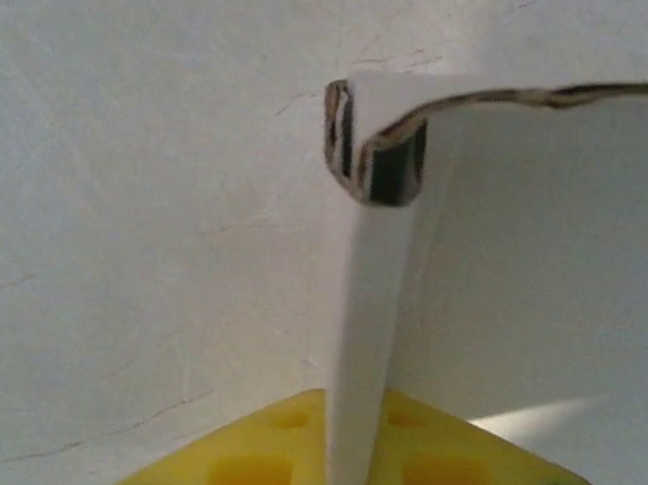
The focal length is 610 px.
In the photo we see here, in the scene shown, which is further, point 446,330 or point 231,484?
point 446,330

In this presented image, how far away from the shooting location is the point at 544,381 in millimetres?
132

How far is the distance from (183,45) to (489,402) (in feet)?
0.330

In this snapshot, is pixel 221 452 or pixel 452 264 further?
pixel 452 264

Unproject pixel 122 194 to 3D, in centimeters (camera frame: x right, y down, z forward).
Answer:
(-4.2, -1.0, 12.6)

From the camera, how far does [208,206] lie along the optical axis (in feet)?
0.419

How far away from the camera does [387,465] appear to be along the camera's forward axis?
0.071 meters

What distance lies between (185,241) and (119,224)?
0.045 ft

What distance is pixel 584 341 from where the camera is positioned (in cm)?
13.2

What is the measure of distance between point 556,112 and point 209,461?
10.3 cm

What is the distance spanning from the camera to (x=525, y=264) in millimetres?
129

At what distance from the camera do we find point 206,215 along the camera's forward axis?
12.8cm

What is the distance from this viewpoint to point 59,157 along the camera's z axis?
0.124 metres

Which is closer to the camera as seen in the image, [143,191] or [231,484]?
[231,484]

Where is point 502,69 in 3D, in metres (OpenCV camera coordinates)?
(0.041, -0.040, 0.136)

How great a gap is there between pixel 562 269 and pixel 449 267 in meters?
0.026

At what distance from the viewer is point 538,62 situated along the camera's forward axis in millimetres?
137
